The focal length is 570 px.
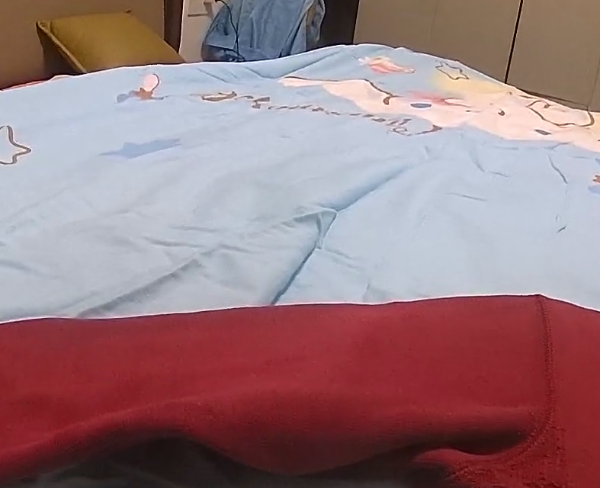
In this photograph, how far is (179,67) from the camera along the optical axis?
110.2 centimetres

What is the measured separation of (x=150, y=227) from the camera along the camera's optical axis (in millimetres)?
412

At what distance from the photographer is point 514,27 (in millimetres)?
2525

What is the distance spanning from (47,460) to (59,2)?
5.866ft

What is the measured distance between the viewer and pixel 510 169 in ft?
2.189

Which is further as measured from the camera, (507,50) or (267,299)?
(507,50)

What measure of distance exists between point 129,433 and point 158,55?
1.728 meters

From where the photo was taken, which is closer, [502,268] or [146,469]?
[146,469]

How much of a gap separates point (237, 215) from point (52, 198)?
185 millimetres

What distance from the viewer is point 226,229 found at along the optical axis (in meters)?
0.404

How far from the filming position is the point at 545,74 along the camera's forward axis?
2533 mm

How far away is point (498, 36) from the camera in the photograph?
8.446 ft

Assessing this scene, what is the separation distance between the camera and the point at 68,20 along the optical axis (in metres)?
1.577

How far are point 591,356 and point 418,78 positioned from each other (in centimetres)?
122.7

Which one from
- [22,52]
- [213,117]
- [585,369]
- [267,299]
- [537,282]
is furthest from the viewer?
[22,52]

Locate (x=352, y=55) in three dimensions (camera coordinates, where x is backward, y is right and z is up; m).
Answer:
(-1.531, 0.125, 0.531)

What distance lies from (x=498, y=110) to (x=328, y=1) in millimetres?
2171

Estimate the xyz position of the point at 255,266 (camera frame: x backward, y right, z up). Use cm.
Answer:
(-35.2, -2.8, -1.3)

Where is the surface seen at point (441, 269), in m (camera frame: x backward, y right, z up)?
(-0.385, 0.097, -0.017)

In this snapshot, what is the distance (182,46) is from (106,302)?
8.076 ft

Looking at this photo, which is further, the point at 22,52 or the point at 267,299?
the point at 22,52

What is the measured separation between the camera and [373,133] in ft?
2.577

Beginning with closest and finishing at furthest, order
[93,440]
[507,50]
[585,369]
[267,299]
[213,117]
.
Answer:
[93,440] < [585,369] < [267,299] < [213,117] < [507,50]
